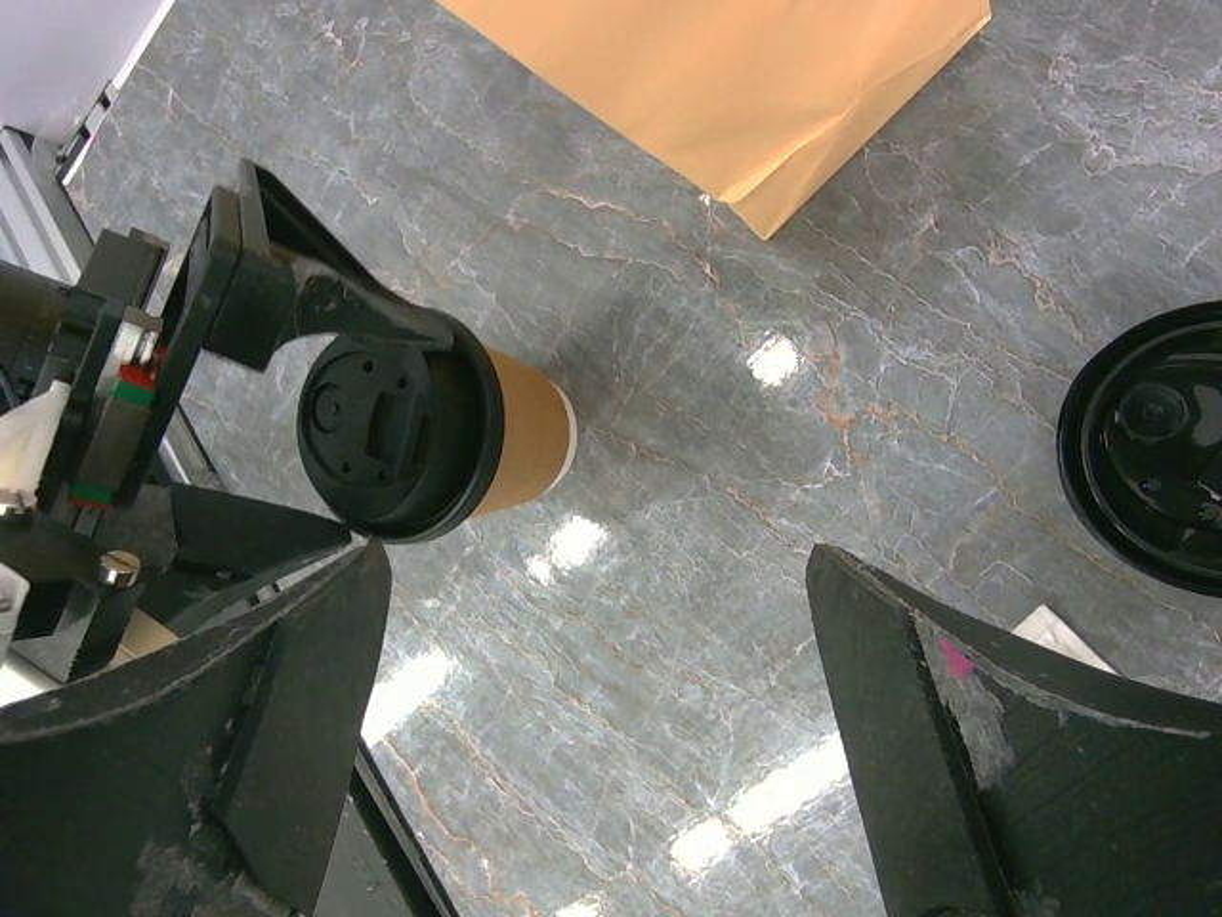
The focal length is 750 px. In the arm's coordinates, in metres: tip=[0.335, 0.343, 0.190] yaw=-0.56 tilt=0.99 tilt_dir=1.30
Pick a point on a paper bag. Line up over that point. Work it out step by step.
Paper bag: at (753, 96)
Where the gripper would land: (772, 533)
Gap right in the image: about 0.018 m (measured in the arm's xy plane; from this camera angle, the point appears left of the landing spot)
Gap up in the image: about 0.130 m
Image right, in the arm's axes = (cos(yaw), sin(yaw)) = (cos(-0.56), sin(-0.56)) = (0.847, -0.531)
Image up, in the arm's axes = (-sin(yaw), cos(yaw)) = (0.531, 0.847)
Move = gap right * image right + gap up * image up = 0.018 * (0.847, -0.531) + 0.130 * (0.531, 0.847) = (0.084, 0.101) m
Target = tip + move = (0.335, 0.343) + (0.084, 0.101) = (0.419, 0.444) m
Length of the move = sqrt(0.084^2 + 0.101^2) = 0.131 m
Lined up before the move (within 0.02 m)? 0.131 >= 0.02, so no
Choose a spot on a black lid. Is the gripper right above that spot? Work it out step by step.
Black lid: at (1138, 430)
Where the gripper would land: (772, 533)
Gap right in the image: about 0.126 m
Gap up in the image: about 0.035 m
Image right, in the arm's axes = (cos(yaw), sin(yaw)) = (cos(-0.56), sin(-0.56)) = (0.847, -0.531)
Image up, in the arm's axes = (-sin(yaw), cos(yaw)) = (0.531, 0.847)
Move = gap right * image right + gap up * image up = 0.126 * (0.847, -0.531) + 0.035 * (0.531, 0.847) = (0.125, -0.037) m
Target = tip + move = (0.335, 0.343) + (0.125, -0.037) = (0.460, 0.306) m
Length of the move = sqrt(0.125^2 + (-0.037)^2) = 0.130 m
Lined up (within 0.02 m)? 0.130 >= 0.02, so no
